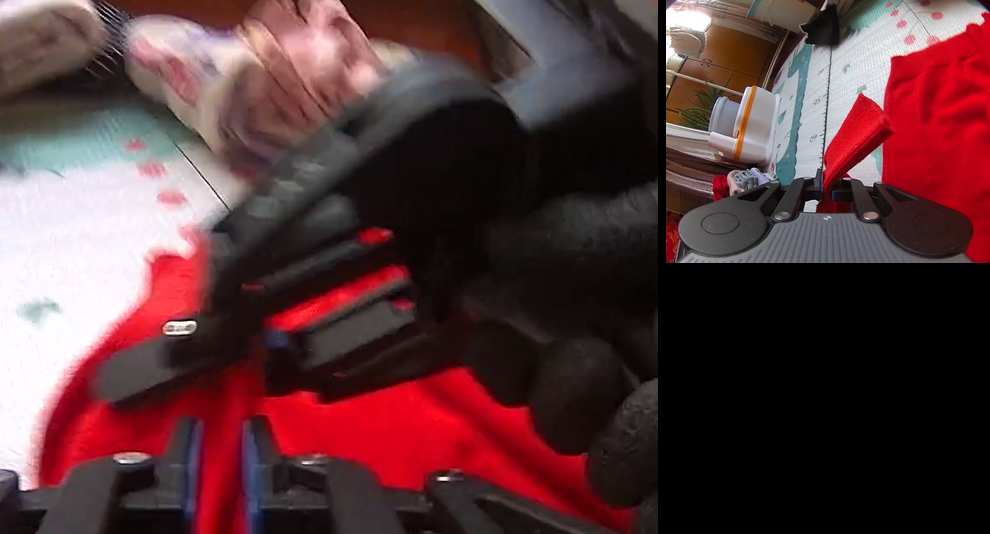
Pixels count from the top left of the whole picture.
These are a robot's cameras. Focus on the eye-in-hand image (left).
the spot at pixel <383, 446> further than 0.15 metres from cam
Answer:
yes
What's the distance from my viewpoint to the red garment located at <356, 441>, in m? Just the number.
Answer:
0.296
does the spot at pixel <23, 372> sit closer to the lens than the spot at pixel <629, 382> does
Answer:
no
Say the depth of the spot at pixel <175, 59>. Measure in m. Just the number.
Answer:
0.530
In the actual world, the red garment located at <356, 441> is how far from the spot at pixel <323, 192>, in m? Just the number.
Answer:
0.180
Depth reading at the spot at pixel <323, 192>, in m? Just the number.
Answer:
0.148
Can you estimate how far the spot at pixel <383, 446> is from the spot at pixel <232, 21>, in m? Just the number.
Answer:
0.941
